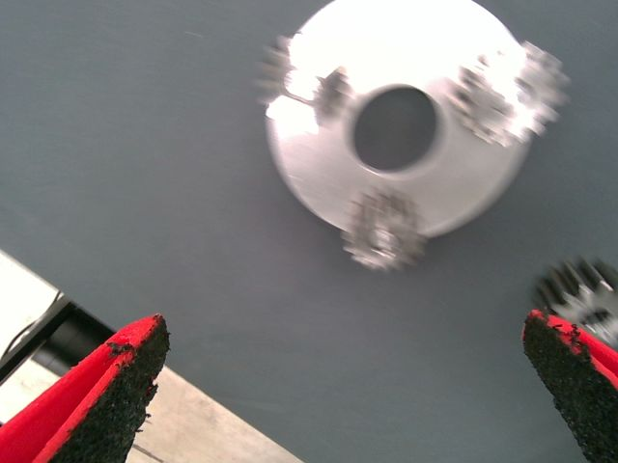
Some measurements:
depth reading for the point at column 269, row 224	10.2 inches.
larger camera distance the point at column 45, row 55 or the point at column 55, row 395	The point at column 45, row 55.
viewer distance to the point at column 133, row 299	12.1 inches.
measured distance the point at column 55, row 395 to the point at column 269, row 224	7.8 inches.
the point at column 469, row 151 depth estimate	8.0 inches.
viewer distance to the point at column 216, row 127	8.9 inches.
